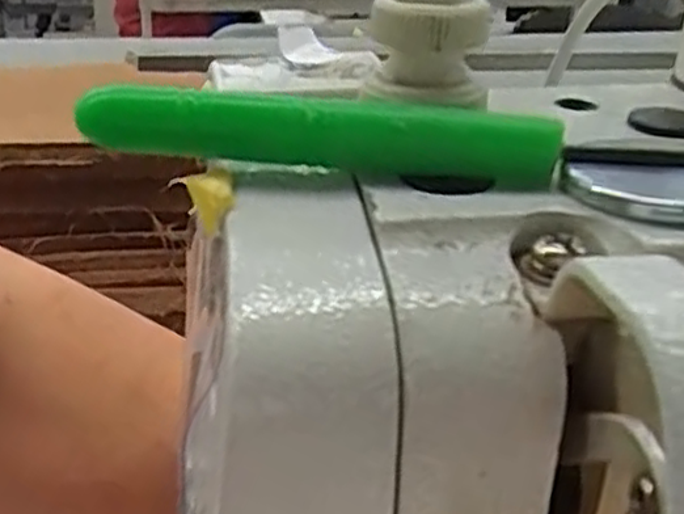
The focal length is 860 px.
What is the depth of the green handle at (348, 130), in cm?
11.5
